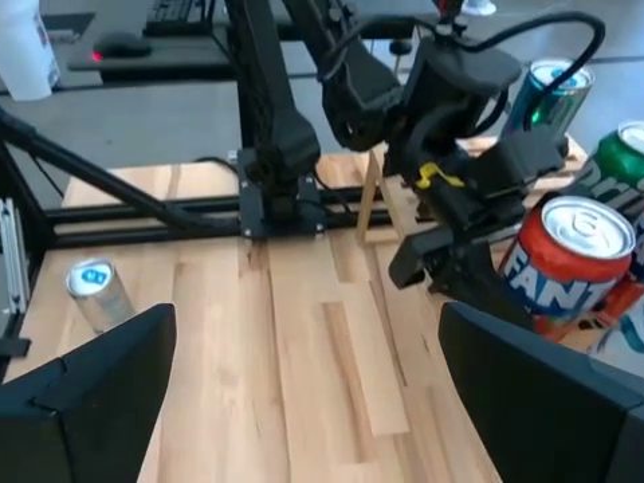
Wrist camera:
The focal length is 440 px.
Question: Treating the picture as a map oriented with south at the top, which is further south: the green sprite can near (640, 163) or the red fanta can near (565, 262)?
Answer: the green sprite can

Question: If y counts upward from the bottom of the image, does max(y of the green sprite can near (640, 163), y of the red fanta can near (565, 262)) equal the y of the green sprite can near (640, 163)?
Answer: yes

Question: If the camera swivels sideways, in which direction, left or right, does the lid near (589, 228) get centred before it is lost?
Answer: right

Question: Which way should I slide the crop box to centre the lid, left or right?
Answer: right

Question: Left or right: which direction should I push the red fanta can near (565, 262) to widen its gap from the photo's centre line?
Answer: right

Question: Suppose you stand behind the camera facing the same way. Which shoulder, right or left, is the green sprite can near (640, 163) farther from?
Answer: left

